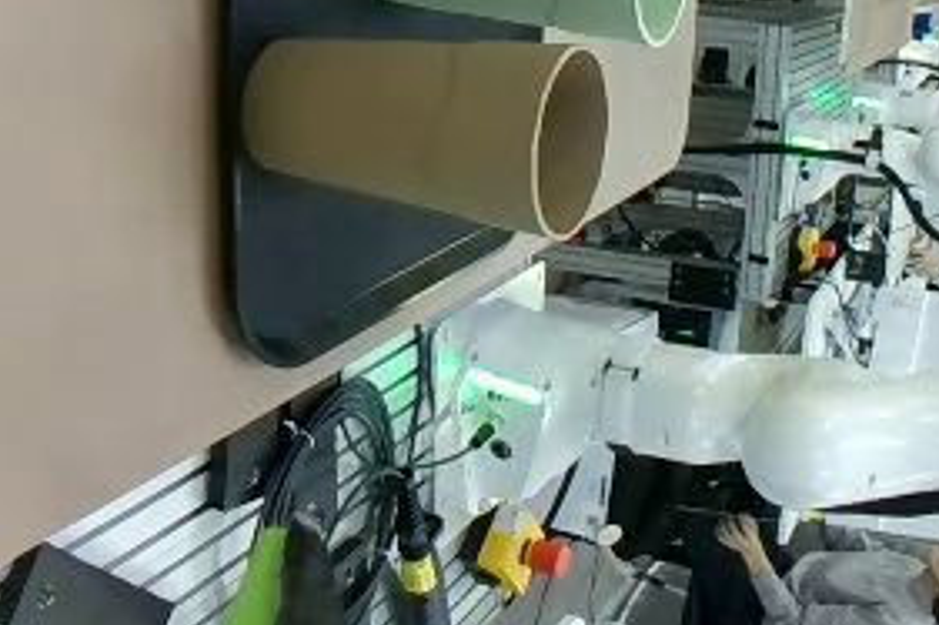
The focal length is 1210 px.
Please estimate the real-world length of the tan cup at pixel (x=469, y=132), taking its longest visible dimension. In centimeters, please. roughly 17 centimeters
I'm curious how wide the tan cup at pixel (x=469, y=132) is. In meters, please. roughly 0.07 meters
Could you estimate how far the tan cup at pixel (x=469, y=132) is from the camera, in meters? roughly 0.50 meters
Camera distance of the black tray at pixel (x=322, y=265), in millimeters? roughly 642 millimeters
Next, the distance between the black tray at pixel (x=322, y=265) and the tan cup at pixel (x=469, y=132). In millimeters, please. roughly 182 millimeters
